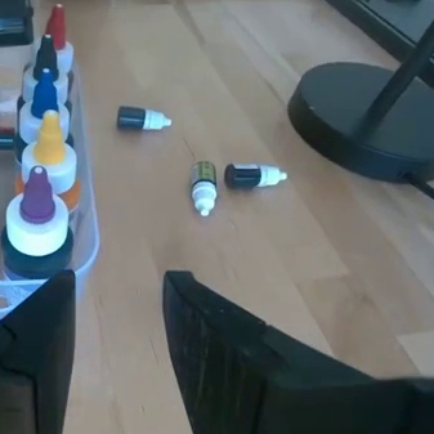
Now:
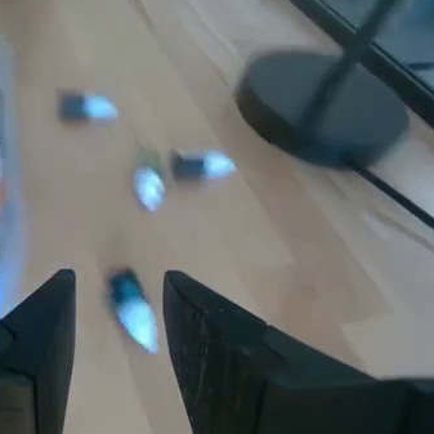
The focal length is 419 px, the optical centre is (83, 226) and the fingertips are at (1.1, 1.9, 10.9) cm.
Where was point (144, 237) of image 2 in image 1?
[200, 243]
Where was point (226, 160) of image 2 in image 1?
[278, 171]
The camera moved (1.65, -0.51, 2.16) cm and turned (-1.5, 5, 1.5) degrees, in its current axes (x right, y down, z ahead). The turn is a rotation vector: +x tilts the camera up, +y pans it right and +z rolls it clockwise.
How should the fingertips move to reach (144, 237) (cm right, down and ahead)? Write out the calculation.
In image 1: (200, 243)
Lens distortion: small
Corrected for the turn = (200, 243) rotated by (1.5, -5, -1.5) degrees = (162, 229)
Disparity in x = 162 − 144 = 18 px
Pixels from centre = 162 − 83 = 79 px
Depth = (focal length × move right − pixels from centre × move ahead) ÷ disparity = (419 × 1.65 − 79 × 2.16) ÷ 18 = (691.35 − 170.64) ÷ 18 = 520.71 ÷ 18 = 28.9 cm
Right of the camera = (x − centre x) × depth ÷ focal length = (144 − 83) × 28.9 ÷ 419 = 4.2 cm
Down from the camera = (y − centre y) × depth ÷ focal length = (237 − 226) × 28.9 ÷ 419 = 0.8 cm
Offset = (right, down, depth) − fingertips = (4.2, 0.8, 28.9) − (1.1, 1.9, 10.9) = (3.1, -1.1, 18.0) cm
Between the fingers? no
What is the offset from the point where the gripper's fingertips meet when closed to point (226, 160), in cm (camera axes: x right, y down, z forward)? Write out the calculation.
In image 1: (278, 171)
Lens distortion: small
Corrected for the turn = (278, 171) rotated by (1.5, -5, -1.5) degrees = (234, 157)
Disparity in x = 234 − 226 = 8 px, too small to triangulate
Depth ≈ 32.7 cm
Right of the camera = (x − centre x) × depth ÷ focal length = (226 − 83) × 32.7 ÷ 419 = 11.2 cm
Down from the camera = (y − centre y) × depth ÷ focal length = (160 − 226) × 32.7 ÷ 419 = -5.2 cm
Offset = (right, down, depth) − fingertips = (11.2, -5.2, 32.7) − (1.1, 1.9, 10.9) = (10.1, -7.1, 21.8) cm
Between the fingers? no
